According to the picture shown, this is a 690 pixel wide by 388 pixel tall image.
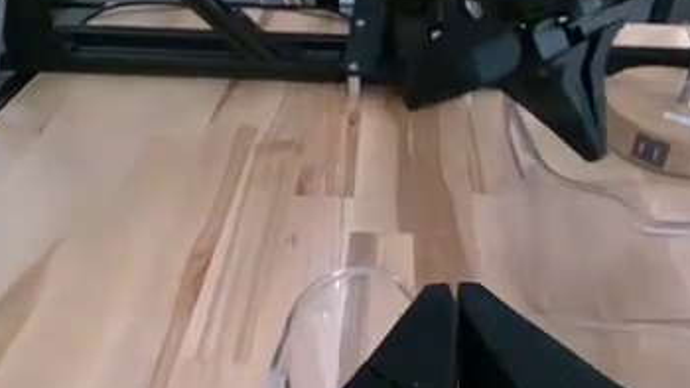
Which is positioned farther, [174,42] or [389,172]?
[174,42]

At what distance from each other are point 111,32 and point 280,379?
0.464 metres

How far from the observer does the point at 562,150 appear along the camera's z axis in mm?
526

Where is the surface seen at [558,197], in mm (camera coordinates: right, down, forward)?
(163, 3, 473)

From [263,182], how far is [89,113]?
7.57 inches

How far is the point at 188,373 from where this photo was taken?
1.154ft

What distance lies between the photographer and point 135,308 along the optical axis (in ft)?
1.286

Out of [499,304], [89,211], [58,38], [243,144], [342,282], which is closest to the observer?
[499,304]

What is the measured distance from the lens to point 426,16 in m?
0.579

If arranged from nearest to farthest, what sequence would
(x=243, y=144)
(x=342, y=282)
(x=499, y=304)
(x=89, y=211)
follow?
1. (x=499, y=304)
2. (x=342, y=282)
3. (x=89, y=211)
4. (x=243, y=144)

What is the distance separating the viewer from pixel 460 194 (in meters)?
0.478

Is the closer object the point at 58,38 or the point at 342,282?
the point at 342,282

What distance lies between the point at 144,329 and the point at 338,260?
0.408 feet

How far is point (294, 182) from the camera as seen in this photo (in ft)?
1.625

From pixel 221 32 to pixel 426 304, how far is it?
0.562 meters

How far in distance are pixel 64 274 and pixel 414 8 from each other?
361 mm

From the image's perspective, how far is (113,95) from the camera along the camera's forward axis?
0.608m

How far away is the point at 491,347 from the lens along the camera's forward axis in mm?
78

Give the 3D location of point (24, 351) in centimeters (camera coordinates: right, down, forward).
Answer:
(-17.6, 8.8, 36.8)

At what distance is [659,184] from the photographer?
0.484 metres

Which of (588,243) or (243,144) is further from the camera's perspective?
(243,144)

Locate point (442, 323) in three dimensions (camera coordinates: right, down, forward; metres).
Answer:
(0.013, 0.017, 0.085)

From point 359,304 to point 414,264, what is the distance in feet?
0.164
